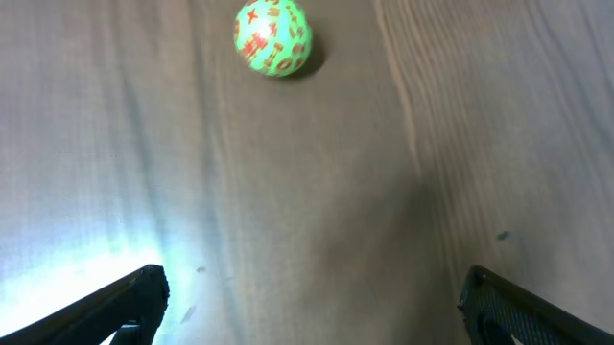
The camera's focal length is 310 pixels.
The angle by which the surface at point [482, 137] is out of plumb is 90 degrees.
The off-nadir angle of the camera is 15 degrees.
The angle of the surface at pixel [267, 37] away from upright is 53 degrees.
